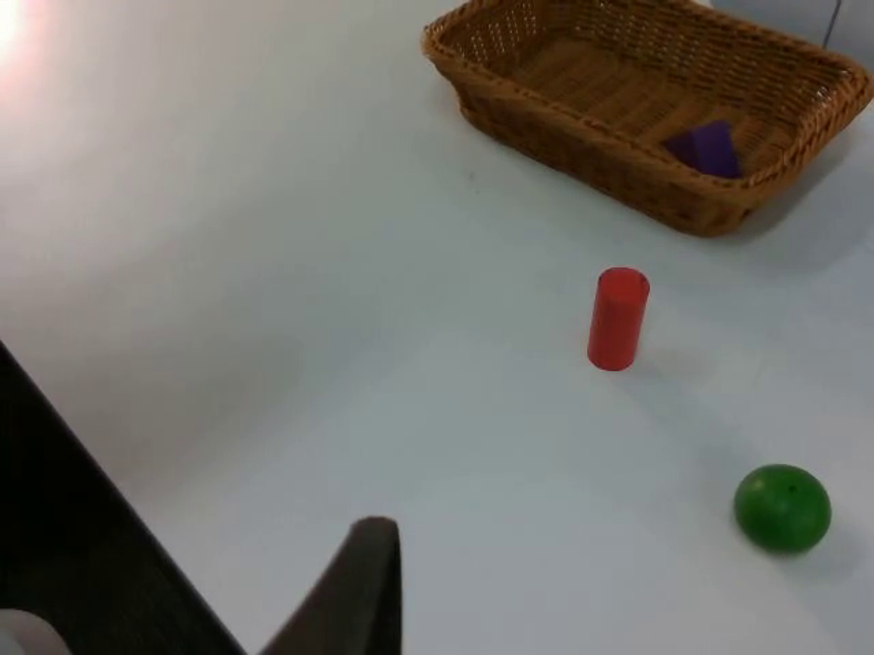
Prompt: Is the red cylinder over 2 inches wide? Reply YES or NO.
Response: NO

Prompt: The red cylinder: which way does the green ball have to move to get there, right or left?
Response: left

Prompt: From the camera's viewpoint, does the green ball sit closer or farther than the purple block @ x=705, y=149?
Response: closer

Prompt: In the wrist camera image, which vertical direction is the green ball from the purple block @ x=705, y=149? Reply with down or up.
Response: down

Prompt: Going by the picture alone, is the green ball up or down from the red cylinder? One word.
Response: down

